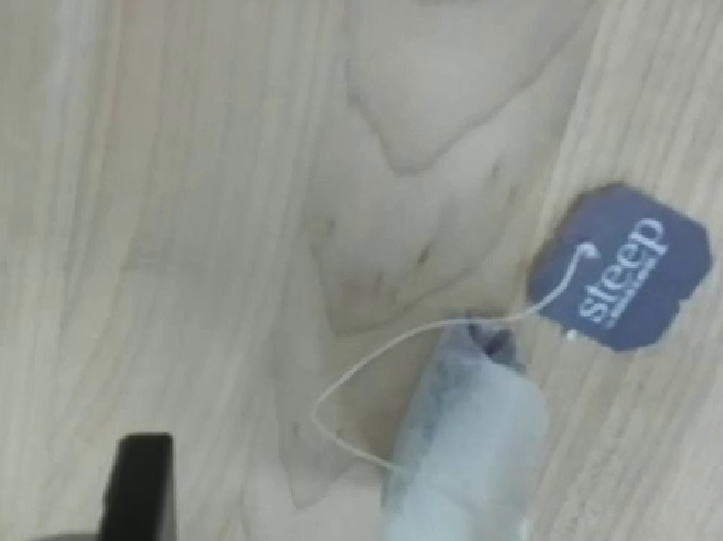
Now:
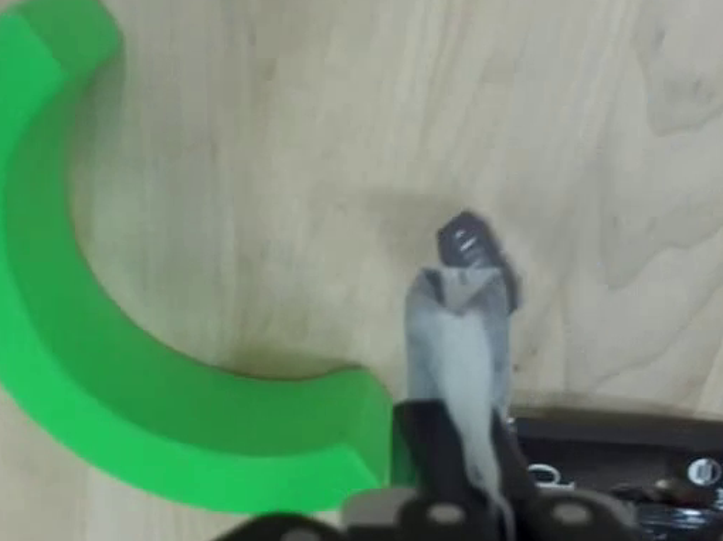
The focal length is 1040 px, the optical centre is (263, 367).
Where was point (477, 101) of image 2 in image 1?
[125, 289]
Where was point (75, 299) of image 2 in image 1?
out of view
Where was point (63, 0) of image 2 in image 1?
out of view
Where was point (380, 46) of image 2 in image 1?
[3, 220]
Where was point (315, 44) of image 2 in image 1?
out of view
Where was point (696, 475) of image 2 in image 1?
out of view
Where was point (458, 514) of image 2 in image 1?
on the gripper
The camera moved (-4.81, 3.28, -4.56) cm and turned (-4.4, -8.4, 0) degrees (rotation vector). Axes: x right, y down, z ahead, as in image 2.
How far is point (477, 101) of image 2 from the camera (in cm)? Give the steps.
In image 1: (125, 289)
Lens distortion: small
Without the rotation = (125, 289) rotated by (4.4, 8.4, 0) degrees = (278, 209)
Shift in x = 278 - 477 = -199 px
Pixels from centre = 278 - 263 = 15 px
Depth = (focal length * move right - pixels from centre * move ahead) / shift = (1040 * (-4.81) - 15 * (-4.56)) / (-199) = (-5002.4 - (-68.4)) / (-199) = -4934 / (-199) = 24.8 cm
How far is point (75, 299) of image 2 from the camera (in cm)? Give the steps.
In image 1: out of view, so can't triangulate
Depth ~ 27.9 cm
